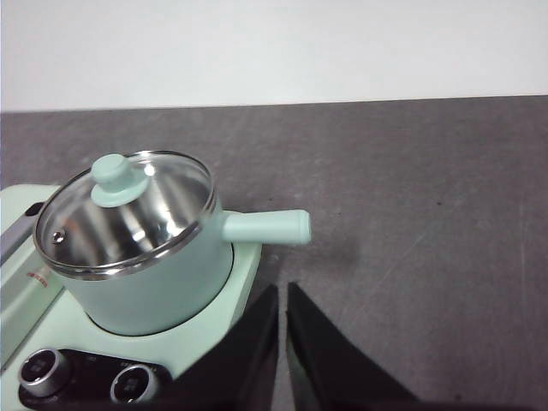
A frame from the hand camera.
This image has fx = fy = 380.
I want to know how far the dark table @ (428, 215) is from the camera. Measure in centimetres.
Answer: I'd estimate 48.7 cm.
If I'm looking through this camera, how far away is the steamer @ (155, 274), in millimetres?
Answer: Around 303 mm.
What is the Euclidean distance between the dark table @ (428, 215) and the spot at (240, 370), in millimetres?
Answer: About 455 mm, straight-line.
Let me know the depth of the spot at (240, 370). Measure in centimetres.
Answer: Somewhere near 7.5 cm.
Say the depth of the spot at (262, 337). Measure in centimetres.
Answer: Roughly 8.7 cm.
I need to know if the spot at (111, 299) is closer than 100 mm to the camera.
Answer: No
